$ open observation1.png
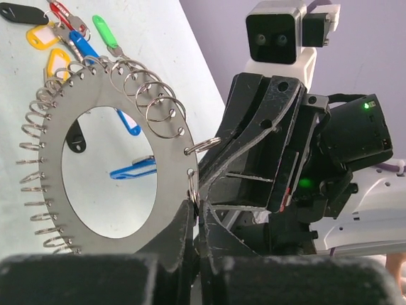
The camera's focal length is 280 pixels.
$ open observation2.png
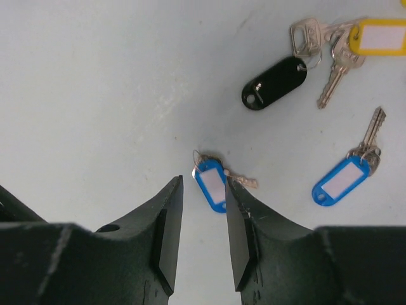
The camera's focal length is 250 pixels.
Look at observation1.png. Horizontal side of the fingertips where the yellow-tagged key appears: left
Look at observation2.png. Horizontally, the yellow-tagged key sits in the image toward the right.
